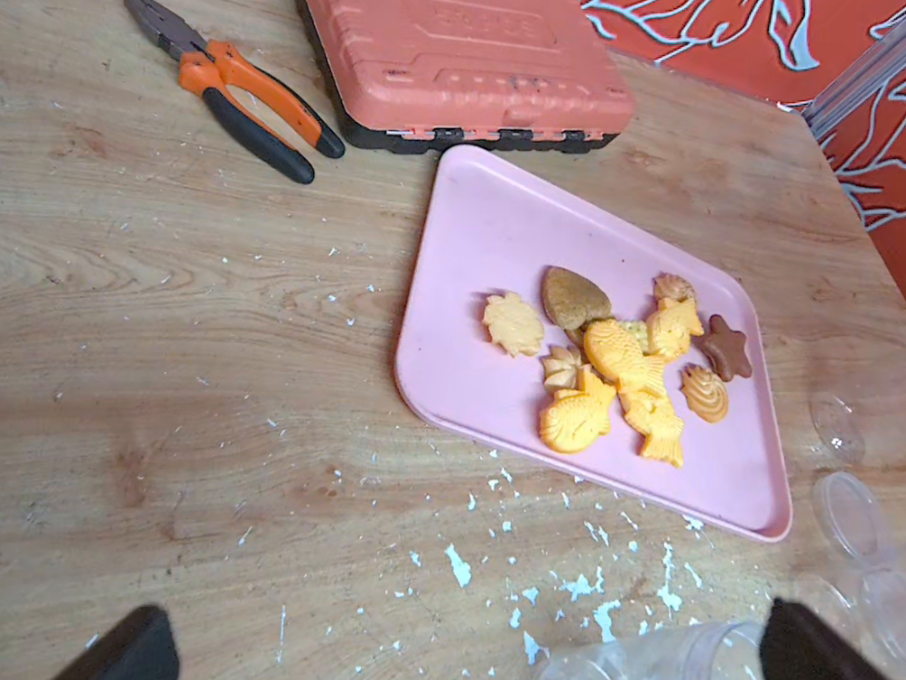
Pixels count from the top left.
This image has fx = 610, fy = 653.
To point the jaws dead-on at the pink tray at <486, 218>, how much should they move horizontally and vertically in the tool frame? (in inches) Right 0.7 inches, down 2.7 inches
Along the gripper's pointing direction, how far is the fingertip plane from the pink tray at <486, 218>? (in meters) 0.365 meters
